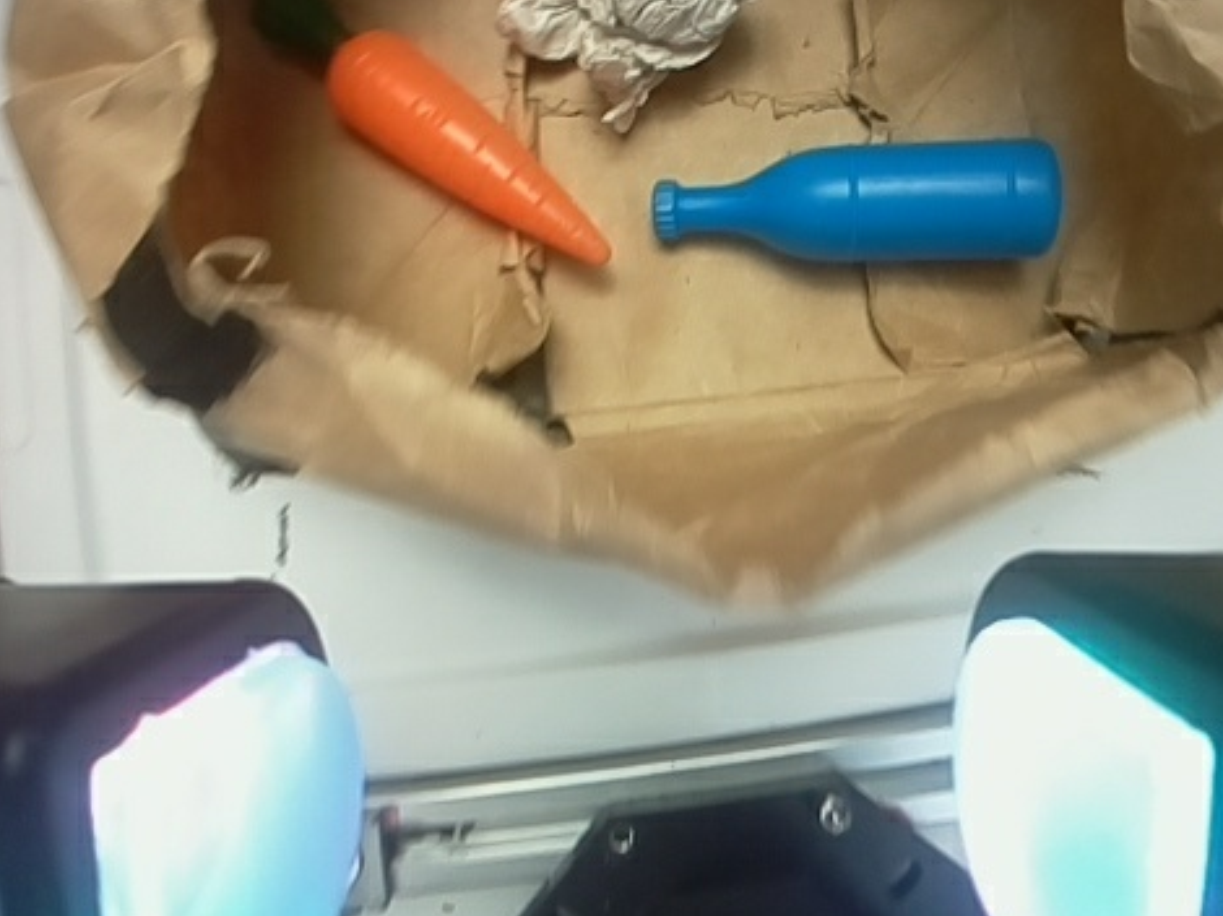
Numbering the items starting from the image's right edge, which gets number 1, the blue bottle located at 964,199 or the carrot located at 391,94?
the blue bottle

If the arm must grab whichever item is horizontally nearer the left edge of the image, which does it take, the blue bottle located at 964,199 or the carrot located at 391,94?
the carrot

